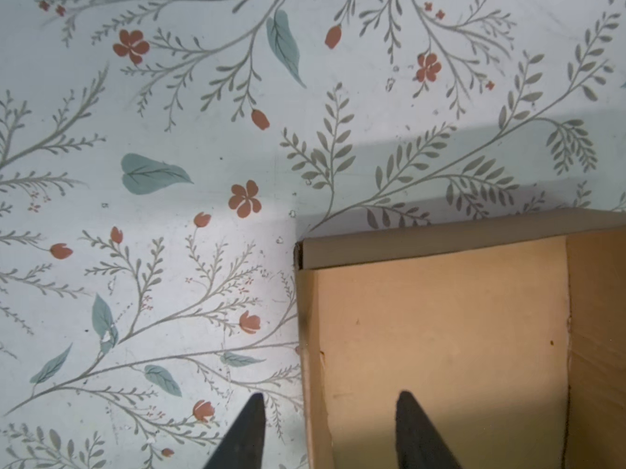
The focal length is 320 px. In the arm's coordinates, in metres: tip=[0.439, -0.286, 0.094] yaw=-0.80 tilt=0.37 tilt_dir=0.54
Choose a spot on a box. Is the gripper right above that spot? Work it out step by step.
Box: pixel (524, 318)
Where the gripper would land: (317, 318)
Error right in the image: about 0.115 m
Error up in the image: about -0.004 m
Image right, in the arm's axes = (cos(yaw), sin(yaw)) = (cos(-0.80), sin(-0.80)) = (0.697, -0.717)
Image up, in the arm's axes = (-sin(yaw), cos(yaw)) = (0.717, 0.697)
Move = error right * image right + error up * image up = 0.115 * (0.697, -0.717) + (-0.004) * (0.717, 0.697) = (0.077, -0.085) m
New position = tip + move = (0.439, -0.286) + (0.077, -0.085) = (0.516, -0.371) m
Length of the move = sqrt(0.077^2 + (-0.085)^2) = 0.115 m
Lined up (within 0.02 m)? 0.115 >= 0.02, so no
